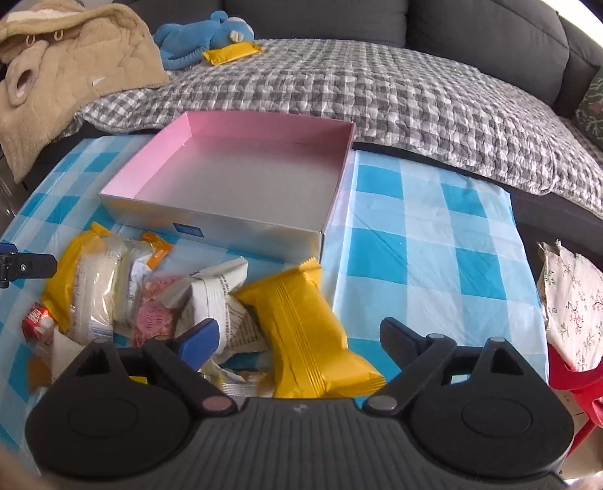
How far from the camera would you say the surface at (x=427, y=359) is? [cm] The surface at (x=427, y=359) sits about 7.4 cm away.
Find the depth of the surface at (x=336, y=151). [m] It's 0.349 m away.
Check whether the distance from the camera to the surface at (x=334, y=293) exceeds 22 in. no
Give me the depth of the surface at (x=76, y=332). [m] Roughly 0.180 m.
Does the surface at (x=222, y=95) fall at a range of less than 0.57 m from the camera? yes
